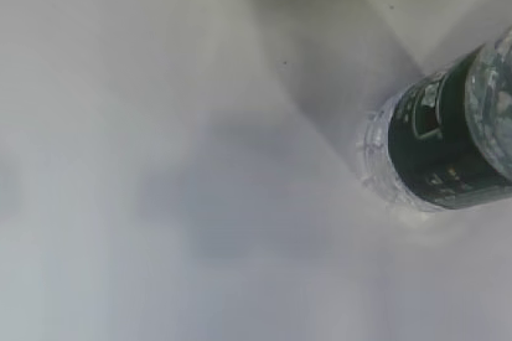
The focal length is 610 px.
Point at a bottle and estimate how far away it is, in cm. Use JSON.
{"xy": [492, 128], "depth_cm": 19.3}
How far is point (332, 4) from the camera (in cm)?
27.5
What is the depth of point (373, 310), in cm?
27.5
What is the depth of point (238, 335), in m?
0.263
